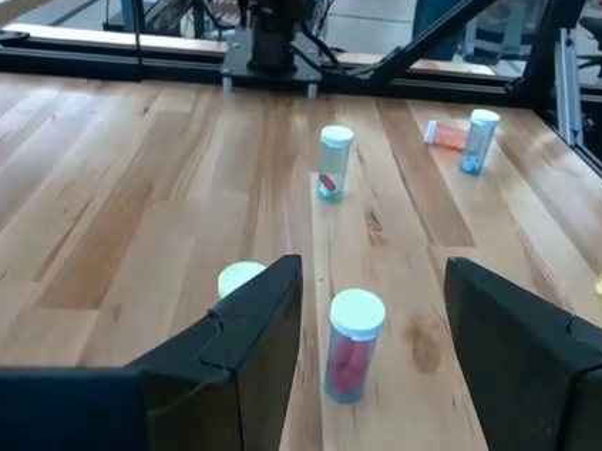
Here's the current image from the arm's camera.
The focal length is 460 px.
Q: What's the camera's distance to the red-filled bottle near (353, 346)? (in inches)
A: around 8.6 in
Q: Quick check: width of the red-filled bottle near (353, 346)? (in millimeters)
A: around 22 mm
